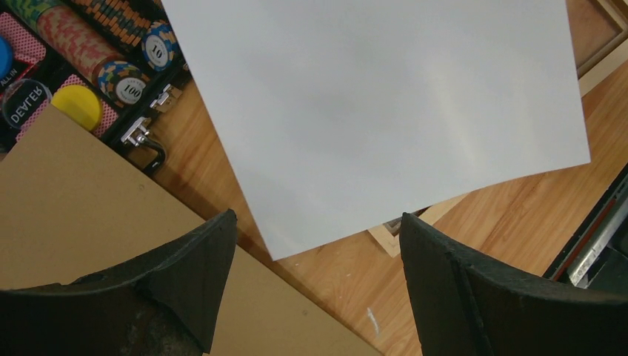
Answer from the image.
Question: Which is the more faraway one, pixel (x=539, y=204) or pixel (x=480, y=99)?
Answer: Pixel (x=539, y=204) lies farther out.

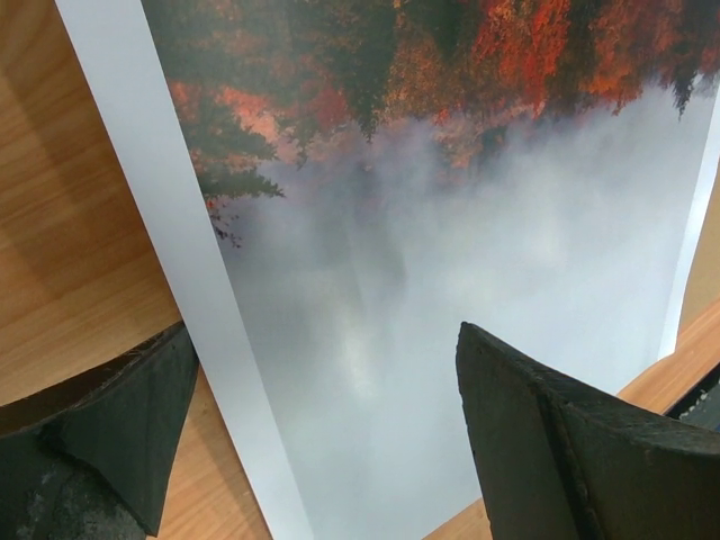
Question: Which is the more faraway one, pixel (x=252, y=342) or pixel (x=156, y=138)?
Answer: Pixel (x=252, y=342) lies farther out.

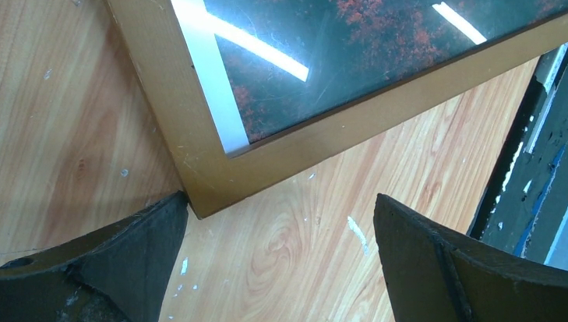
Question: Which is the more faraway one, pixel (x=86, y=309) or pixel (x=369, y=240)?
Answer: Pixel (x=369, y=240) lies farther out.

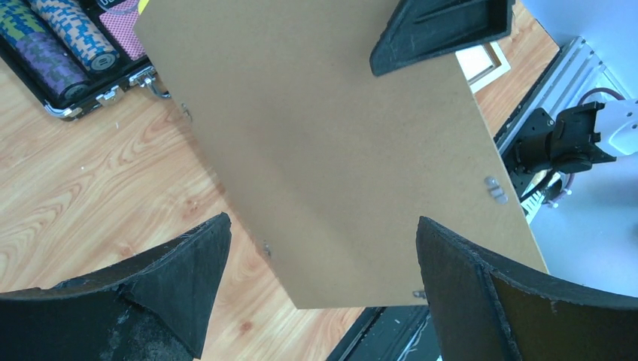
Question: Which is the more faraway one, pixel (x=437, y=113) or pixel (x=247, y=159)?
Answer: Pixel (x=247, y=159) lies farther out.

